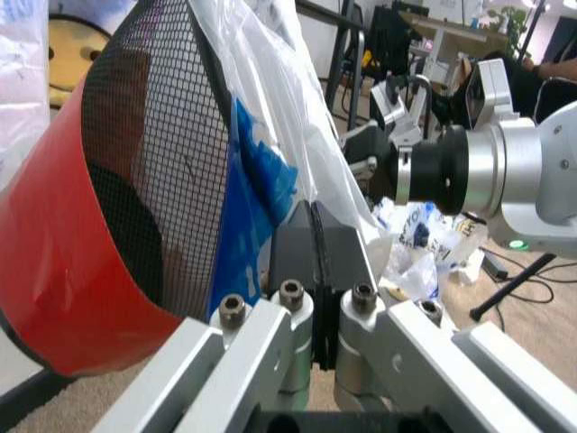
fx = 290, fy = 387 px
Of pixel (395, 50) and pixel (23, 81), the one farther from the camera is pixel (395, 50).
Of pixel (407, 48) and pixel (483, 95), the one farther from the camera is pixel (407, 48).
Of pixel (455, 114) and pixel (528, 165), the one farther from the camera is pixel (455, 114).
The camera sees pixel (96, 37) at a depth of fifteen inches.
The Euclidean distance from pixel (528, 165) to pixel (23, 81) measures twenty inches.
